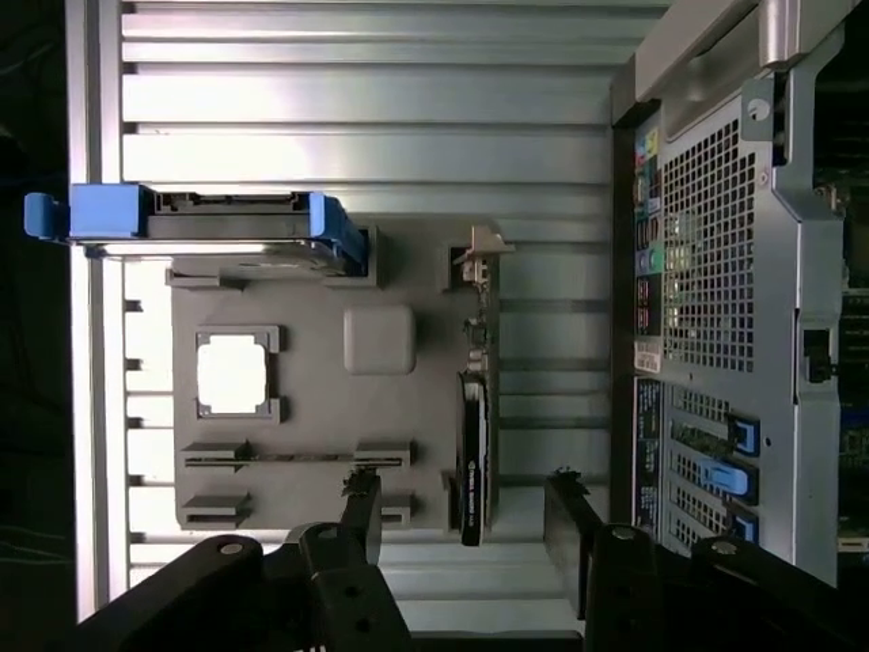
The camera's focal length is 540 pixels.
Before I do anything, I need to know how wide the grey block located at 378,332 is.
~0.029 meters.
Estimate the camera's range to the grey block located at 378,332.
~0.217 meters.
